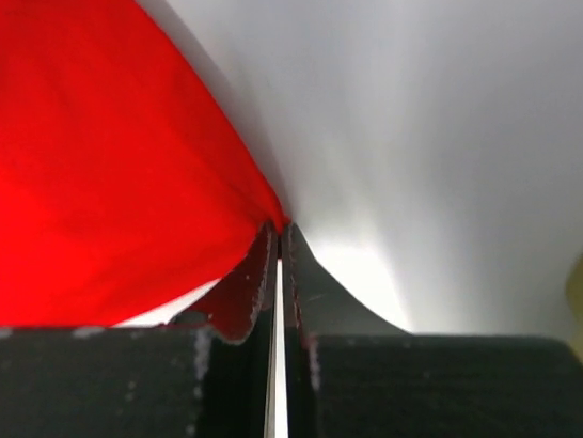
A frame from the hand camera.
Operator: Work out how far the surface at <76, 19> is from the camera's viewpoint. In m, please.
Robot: Approximately 0.12 m
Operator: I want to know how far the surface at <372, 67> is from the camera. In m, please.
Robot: Approximately 0.12 m
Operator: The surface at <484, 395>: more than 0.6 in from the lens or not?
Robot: Yes
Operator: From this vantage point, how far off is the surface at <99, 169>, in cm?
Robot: Approximately 15 cm
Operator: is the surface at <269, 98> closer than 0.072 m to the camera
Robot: No
